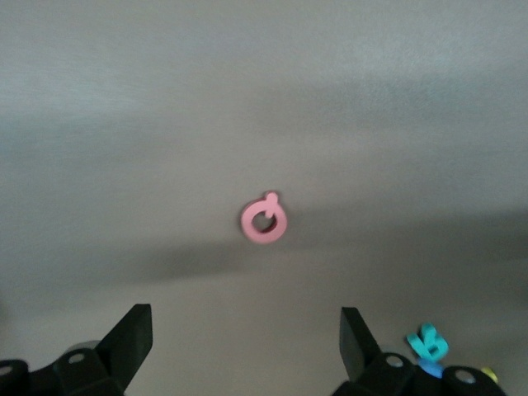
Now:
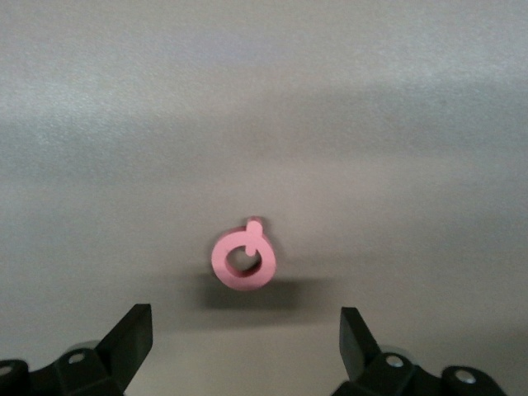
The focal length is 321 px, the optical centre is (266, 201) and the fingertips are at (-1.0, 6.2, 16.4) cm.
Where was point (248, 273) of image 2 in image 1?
[267, 230]
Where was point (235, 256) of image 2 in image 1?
[258, 218]
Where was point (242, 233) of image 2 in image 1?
[262, 202]
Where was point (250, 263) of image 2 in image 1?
[268, 223]
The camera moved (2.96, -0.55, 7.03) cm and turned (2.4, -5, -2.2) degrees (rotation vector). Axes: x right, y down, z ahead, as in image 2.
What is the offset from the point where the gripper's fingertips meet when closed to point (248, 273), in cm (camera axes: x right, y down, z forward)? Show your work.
Match in image 1: (267, 230)
Lens distortion: small
With the camera's turn undone = (267, 230) rotated by (-2.4, 5, 2.2) degrees = (294, 244)
Parallax in x = 294 - 248 = 46 px
Pixels from centre = 294 - 266 = 28 px
Depth = (focal length * move right - pixels from centre * move ahead) / parallax = (321 * 2.96 - 28 * 7.03) / 46 = (950.16 - 196.84) / 46 = 753.32 / 46 = 16.4 cm
Right of the camera = (x - centre x) * depth / focal length = (248 - 266) * 16.4 / 321 = -0.9 cm
Down from the camera = (y - centre y) * depth / focal length = (273 - 201) * 16.4 / 321 = 3.7 cm
From the fingertips = (right, down, depth) - fingertips = (-0.9, 3.7, 16.4) - (-1.0, 6.2, 16.4) = (0.1, -2.5, 0.0) cm
Would the fingertips close on that exact spot? no
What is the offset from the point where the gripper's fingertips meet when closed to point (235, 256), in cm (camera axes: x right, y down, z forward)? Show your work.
Match in image 1: (258, 218)
Lens distortion: small
With the camera's turn undone = (258, 218) rotated by (-2.4, 5, 2.2) degrees = (285, 232)
Parallax in x = 285 - 235 = 50 px
Pixels from centre = 285 - 266 = 19 px
Depth = (focal length * move right - pixels from centre * move ahead) / parallax = (321 * 2.96 - 19 * 7.03) / 50 = (950.16 - 133.57) / 50 = 816.59 / 50 = 16.3 cm
Right of the camera = (x - centre x) * depth / focal length = (235 - 266) * 16.3 / 321 = -1.6 cm
Down from the camera = (y - centre y) * depth / focal length = (256 - 201) * 16.3 / 321 = 2.8 cm
From the fingertips = (right, down, depth) - fingertips = (-1.6, 2.8, 16.3) - (-1.0, 6.2, 16.4) = (-0.6, -3.4, -0.1) cm
Would the fingertips close on that exact spot? no
